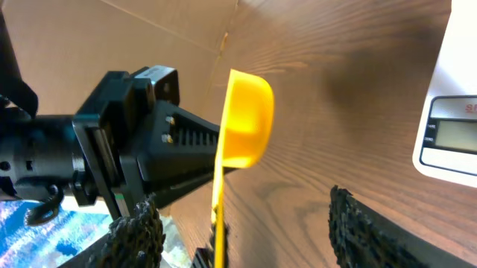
the scale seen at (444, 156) L/R of the jaws	right
wrist cam up-down from the gripper axis to the bright yellow plastic scoop	2.0 centimeters up
tool tip to the scale along axis	8.4 centimeters
side offset from the fingertips to the bright yellow plastic scoop	0.7 centimeters right
